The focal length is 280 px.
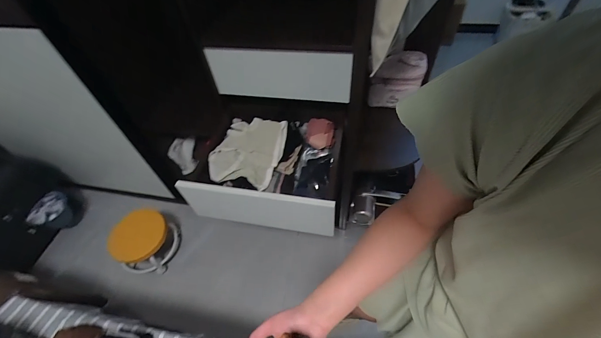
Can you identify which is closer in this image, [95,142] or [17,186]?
[95,142]

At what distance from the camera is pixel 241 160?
887 millimetres

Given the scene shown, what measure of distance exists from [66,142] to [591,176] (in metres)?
1.782

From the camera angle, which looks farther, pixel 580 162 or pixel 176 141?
pixel 176 141

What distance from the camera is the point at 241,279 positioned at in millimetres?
1560

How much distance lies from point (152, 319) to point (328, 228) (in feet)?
3.534

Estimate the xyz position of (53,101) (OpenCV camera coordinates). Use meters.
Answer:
(-0.993, -0.273, 1.123)

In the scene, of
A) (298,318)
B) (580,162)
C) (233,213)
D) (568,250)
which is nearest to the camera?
(580,162)

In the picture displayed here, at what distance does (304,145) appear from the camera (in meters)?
0.968

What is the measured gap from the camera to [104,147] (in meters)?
1.318

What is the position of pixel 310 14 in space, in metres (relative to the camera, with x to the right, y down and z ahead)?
(0.021, -0.313, 0.567)

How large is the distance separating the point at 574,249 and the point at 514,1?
2.615m

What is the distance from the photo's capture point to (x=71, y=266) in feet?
4.608

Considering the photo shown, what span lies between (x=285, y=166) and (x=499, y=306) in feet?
2.361

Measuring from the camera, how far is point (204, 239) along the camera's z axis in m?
1.530

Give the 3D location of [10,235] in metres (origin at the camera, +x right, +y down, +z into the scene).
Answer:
(-1.337, 0.307, 1.289)

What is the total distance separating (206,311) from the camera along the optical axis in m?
1.403

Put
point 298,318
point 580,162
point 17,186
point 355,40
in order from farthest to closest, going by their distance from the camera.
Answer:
point 17,186 → point 355,40 → point 298,318 → point 580,162

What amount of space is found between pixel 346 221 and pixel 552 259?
3.952ft

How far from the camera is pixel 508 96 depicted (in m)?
0.173

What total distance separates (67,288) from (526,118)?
1805 millimetres

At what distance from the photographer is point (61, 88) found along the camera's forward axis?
105.5 centimetres

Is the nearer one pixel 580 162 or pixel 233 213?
pixel 580 162
